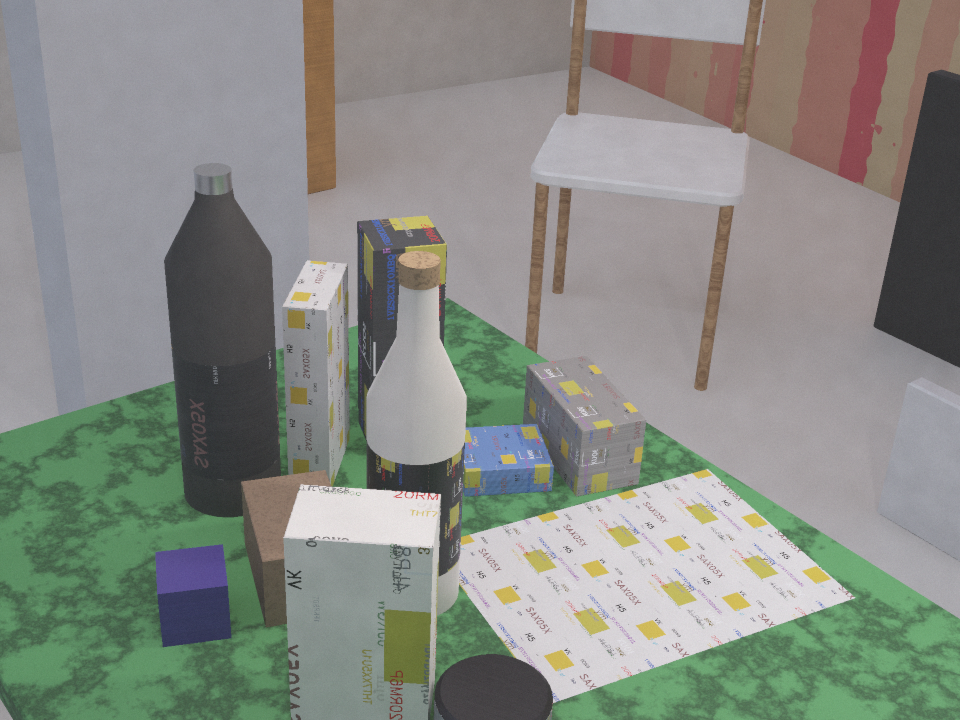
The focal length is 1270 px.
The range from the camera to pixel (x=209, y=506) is 112.9 cm.
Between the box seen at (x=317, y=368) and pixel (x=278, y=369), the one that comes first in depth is the box seen at (x=317, y=368).
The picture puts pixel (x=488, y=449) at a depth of 119.4 cm.
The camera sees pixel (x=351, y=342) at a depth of 142.6 cm.
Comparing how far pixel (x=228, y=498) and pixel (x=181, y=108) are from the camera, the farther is pixel (x=181, y=108).
